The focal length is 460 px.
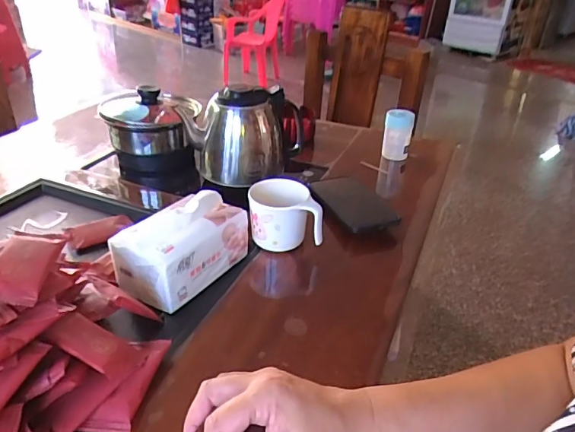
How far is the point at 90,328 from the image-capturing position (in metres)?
0.41

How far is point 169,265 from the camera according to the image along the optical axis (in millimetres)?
471

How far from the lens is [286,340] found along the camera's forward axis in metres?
0.46

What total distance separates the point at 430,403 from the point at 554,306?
4.945ft

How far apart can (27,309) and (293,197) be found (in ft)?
1.04

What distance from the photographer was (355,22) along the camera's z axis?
150.8 cm

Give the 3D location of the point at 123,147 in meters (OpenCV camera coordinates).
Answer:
(-0.294, -0.124, 0.825)

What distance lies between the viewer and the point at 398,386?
359 millimetres

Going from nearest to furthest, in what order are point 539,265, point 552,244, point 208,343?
point 208,343
point 539,265
point 552,244

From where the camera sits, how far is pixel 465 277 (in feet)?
5.70

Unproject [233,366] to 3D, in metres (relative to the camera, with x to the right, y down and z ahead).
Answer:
(-0.050, 0.140, 0.427)

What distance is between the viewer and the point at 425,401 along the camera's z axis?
34.2 centimetres

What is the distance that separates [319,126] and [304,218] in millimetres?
477

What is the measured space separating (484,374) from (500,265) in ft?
5.21

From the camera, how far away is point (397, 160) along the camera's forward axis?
0.86 metres

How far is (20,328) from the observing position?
362 millimetres

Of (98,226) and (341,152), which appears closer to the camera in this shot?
(98,226)

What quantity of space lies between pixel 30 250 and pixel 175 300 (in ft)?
0.49

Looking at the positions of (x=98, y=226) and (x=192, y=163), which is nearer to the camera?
(x=98, y=226)

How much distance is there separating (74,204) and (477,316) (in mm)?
1355

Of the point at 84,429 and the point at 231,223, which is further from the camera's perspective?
the point at 231,223

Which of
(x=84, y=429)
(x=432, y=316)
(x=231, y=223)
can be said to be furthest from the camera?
(x=432, y=316)

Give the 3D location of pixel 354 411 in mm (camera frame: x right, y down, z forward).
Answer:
(47, 138, 324)
